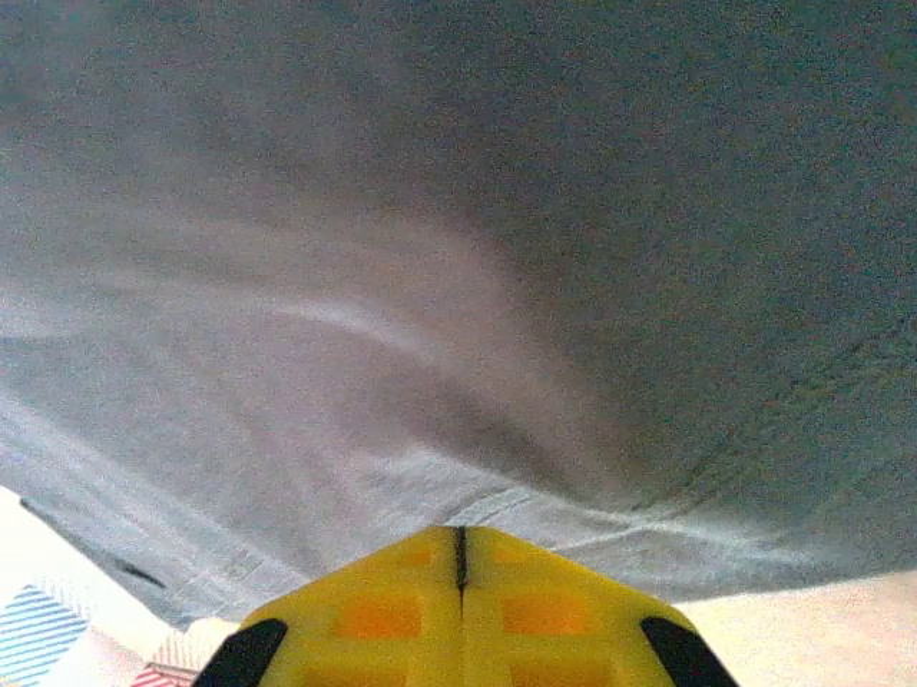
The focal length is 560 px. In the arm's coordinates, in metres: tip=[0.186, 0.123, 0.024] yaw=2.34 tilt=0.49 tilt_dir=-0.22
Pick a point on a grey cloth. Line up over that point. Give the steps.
Grey cloth: at (364, 272)
Spot straight below the gripper: (496, 480)
Error right in the picture ≈ -0.023 m
Error up in the picture ≈ 0.040 m
Picture right, in the arm's axes = (cos(yaw), sin(yaw)) = (cos(2.34), sin(2.34)) = (-0.696, 0.718)
Picture up, in the arm's axes = (-sin(yaw), cos(yaw)) = (-0.718, -0.696)
Move = error right · picture right + error up · picture up = -0.023 · (-0.696, 0.718) + 0.040 · (-0.718, -0.696) = (-0.013, -0.044) m
Target = tip + move = (0.186, 0.123) + (-0.013, -0.044) = (0.173, 0.079) m
Distance to move = √((-0.013)² + (-0.044)²) = 0.046 m
Lined up before the move (within 0.02 m)? 0.046 ≥ 0.02, so no
